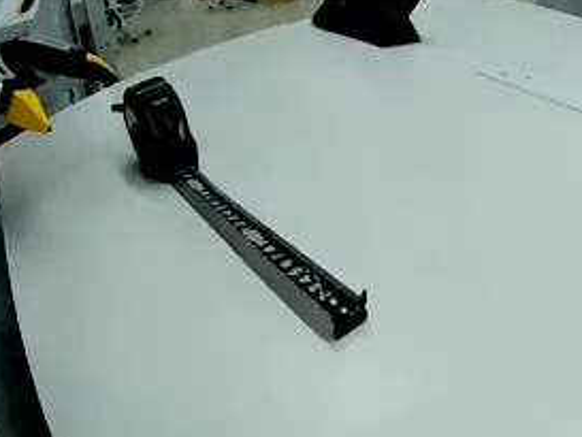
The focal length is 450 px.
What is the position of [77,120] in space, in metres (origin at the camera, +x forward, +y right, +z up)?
(0.599, -0.316, 0.143)

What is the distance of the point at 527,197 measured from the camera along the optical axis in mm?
310

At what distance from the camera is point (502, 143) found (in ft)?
1.221

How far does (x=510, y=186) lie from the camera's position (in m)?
0.322

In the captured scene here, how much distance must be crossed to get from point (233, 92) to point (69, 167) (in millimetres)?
217

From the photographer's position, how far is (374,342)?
0.771 feet

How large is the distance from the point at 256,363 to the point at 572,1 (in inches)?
48.96

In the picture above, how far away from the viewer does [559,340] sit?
21.2 cm

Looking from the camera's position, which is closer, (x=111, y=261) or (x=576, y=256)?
(x=576, y=256)

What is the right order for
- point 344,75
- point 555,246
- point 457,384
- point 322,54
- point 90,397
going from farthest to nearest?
point 322,54 → point 344,75 → point 555,246 → point 90,397 → point 457,384

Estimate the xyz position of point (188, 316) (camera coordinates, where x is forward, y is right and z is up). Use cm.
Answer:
(27.3, -6.5, -6.0)

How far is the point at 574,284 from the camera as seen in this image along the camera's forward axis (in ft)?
0.783

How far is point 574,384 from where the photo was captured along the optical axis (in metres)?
0.188

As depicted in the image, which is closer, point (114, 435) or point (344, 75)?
point (114, 435)

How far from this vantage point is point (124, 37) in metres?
3.966

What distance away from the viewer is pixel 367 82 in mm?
513

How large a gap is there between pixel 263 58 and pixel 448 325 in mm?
513

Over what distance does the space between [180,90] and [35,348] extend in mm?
412

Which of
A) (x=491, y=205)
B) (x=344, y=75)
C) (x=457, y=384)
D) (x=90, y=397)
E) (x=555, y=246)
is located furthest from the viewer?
(x=344, y=75)

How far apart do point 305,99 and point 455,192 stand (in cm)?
22.9

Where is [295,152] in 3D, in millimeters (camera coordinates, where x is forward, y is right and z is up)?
(402, 3, 59)

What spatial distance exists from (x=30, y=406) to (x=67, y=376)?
1.56 inches
